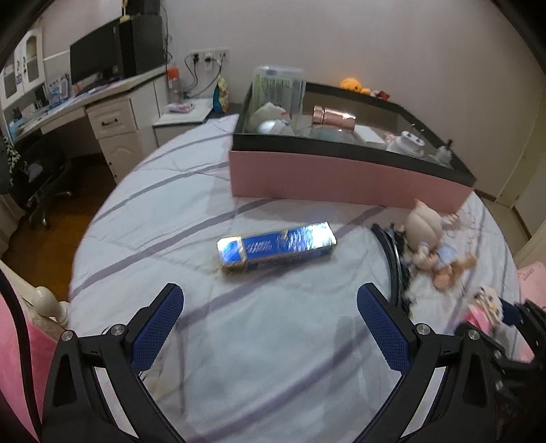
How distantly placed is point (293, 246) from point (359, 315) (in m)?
0.061

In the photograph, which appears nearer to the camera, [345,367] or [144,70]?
[345,367]

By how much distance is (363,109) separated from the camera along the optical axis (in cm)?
30.2

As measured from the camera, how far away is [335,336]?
0.104m

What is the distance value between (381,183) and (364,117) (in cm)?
22.7

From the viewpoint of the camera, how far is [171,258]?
0.423 feet

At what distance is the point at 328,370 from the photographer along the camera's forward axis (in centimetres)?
9.0

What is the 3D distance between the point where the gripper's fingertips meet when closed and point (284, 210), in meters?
0.059

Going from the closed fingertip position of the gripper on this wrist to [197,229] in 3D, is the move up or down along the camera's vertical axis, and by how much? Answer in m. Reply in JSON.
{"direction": "up", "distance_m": 0.031}

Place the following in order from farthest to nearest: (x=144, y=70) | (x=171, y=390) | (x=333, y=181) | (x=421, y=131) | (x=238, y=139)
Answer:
(x=144, y=70) → (x=421, y=131) → (x=333, y=181) → (x=238, y=139) → (x=171, y=390)

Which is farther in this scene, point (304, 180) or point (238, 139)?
point (304, 180)

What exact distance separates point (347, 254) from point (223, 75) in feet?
4.313

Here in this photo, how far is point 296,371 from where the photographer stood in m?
0.090

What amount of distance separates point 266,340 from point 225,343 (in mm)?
22

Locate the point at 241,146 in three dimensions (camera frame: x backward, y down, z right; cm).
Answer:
(-14.1, -5.5, -1.9)

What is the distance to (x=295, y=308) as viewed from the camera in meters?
0.115

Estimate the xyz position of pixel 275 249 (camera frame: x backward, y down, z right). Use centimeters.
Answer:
(-12.7, 1.5, 0.5)

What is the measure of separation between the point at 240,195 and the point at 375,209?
0.122 metres

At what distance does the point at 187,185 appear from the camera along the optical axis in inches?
6.96

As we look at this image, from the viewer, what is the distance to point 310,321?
0.360 ft

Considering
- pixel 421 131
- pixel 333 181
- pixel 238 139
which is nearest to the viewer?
pixel 238 139

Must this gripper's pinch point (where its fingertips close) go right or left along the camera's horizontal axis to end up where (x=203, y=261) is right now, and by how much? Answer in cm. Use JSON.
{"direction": "left", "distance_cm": 4.1}

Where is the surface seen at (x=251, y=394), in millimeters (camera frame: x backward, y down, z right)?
(-81, 86, -8)

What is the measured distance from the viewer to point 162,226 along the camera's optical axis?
0.145 m

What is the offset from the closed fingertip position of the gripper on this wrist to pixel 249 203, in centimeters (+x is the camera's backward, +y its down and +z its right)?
(-3.7, -5.1, -1.5)

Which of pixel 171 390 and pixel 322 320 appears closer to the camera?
pixel 171 390

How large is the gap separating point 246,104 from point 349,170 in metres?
0.126
